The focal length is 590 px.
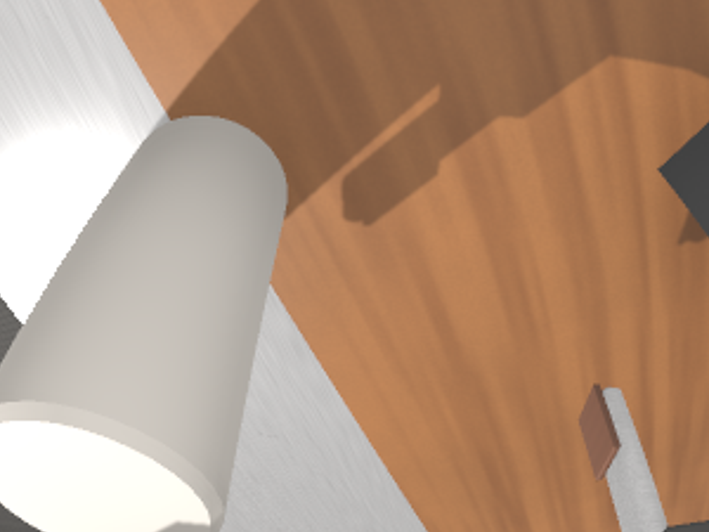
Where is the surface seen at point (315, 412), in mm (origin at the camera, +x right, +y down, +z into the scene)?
(-10, 37, 147)

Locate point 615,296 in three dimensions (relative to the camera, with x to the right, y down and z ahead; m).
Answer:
(0.057, 0.006, 0.122)

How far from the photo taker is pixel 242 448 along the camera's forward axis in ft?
0.52

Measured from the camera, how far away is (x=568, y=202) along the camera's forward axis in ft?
0.36

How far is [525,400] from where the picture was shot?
0.467 ft

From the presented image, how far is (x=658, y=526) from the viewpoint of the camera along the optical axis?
0.247ft

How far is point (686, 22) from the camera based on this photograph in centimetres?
8.6

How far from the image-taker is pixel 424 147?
103mm

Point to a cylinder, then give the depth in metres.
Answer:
(140, 351), 0.055 metres

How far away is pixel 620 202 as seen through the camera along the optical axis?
0.353 ft

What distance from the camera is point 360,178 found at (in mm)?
107
